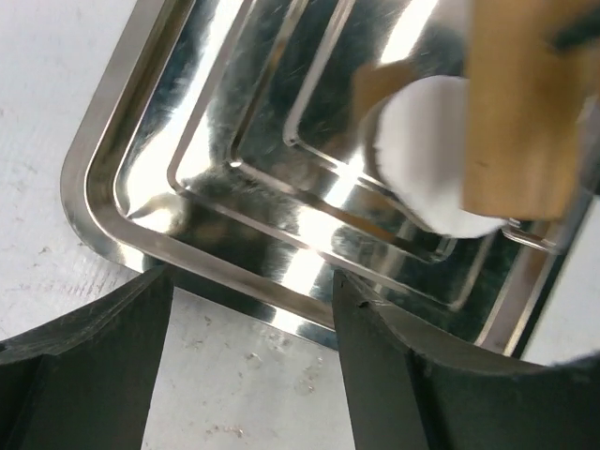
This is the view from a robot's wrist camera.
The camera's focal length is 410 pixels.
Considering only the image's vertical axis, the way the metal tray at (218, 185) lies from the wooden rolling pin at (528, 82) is down.
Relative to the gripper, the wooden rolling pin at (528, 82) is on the right.
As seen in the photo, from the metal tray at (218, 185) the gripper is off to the right.
